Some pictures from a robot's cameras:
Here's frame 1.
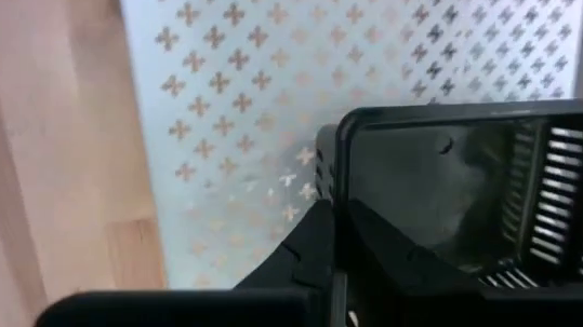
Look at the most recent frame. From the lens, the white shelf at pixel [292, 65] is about 134 mm away.
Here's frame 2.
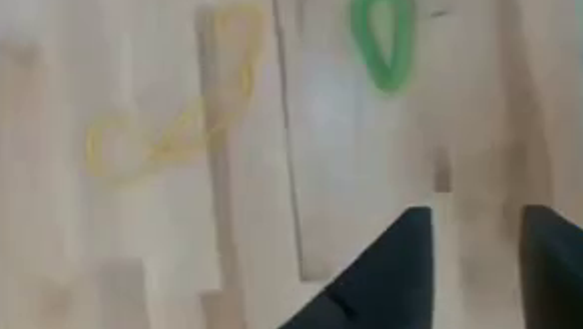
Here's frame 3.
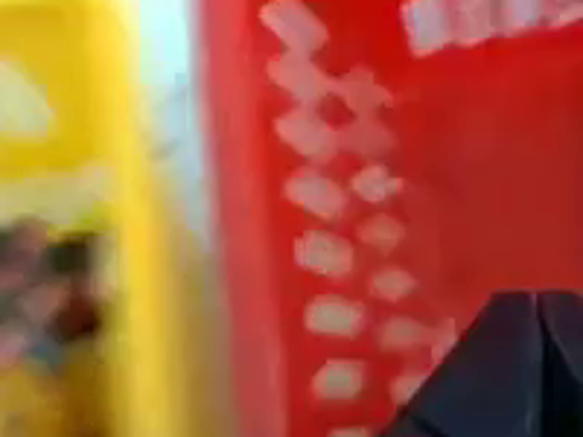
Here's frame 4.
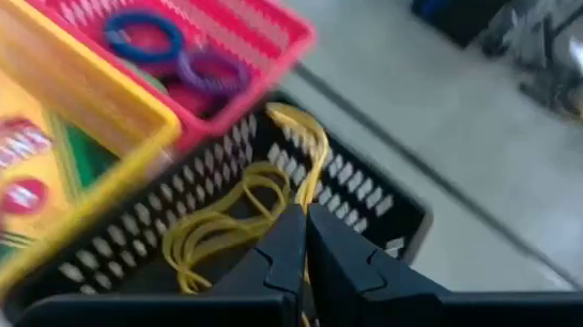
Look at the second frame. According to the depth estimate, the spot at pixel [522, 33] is 332 mm from the camera.
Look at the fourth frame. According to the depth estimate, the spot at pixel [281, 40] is 241 mm from the camera.
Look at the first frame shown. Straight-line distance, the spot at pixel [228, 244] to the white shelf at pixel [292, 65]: 75 mm.
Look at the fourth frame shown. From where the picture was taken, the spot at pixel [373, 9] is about 2282 mm away.
